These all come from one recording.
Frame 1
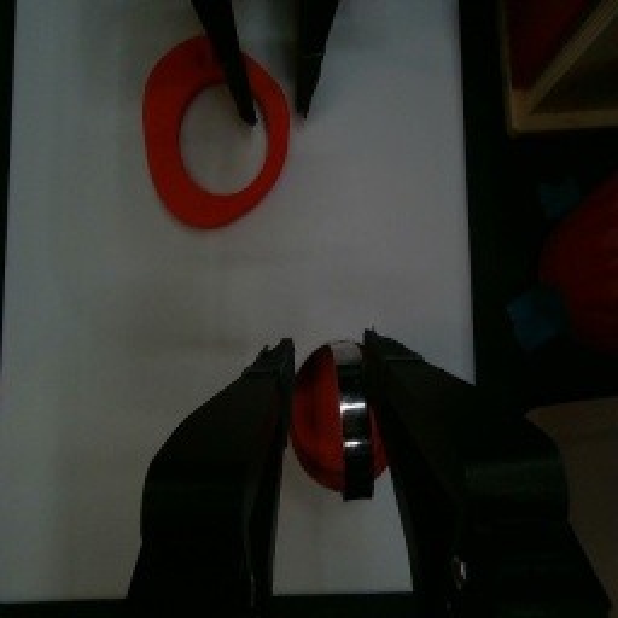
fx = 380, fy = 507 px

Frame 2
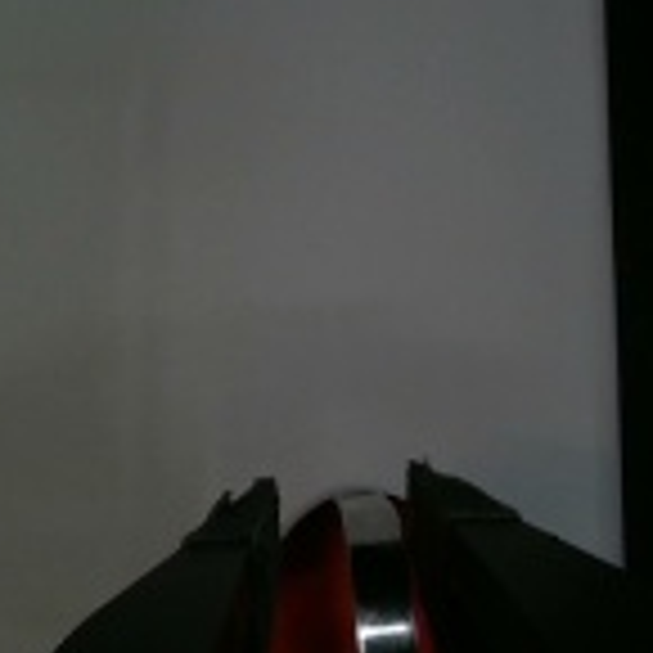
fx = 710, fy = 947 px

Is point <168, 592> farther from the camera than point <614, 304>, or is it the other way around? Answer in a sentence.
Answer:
Of point <168, 592> and point <614, 304>, the one with the larger depth is point <614, 304>.
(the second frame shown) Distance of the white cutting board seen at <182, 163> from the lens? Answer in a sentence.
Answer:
The white cutting board seen at <182, 163> is at a depth of 20.9 cm.
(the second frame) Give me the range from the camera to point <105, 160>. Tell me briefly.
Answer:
The scene depth at point <105, 160> is 20.8 cm.
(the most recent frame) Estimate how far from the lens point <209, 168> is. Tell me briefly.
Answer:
Looking through the camera, point <209, 168> is about 21.0 cm away.
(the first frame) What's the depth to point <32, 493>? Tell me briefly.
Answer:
The scene depth at point <32, 493> is 20.5 cm.
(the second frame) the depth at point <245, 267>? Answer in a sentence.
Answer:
The estimated depth of point <245, 267> from the camera is 20.6 cm.
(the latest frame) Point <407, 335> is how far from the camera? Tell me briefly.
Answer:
The camera sees point <407, 335> at a depth of 20.6 cm.
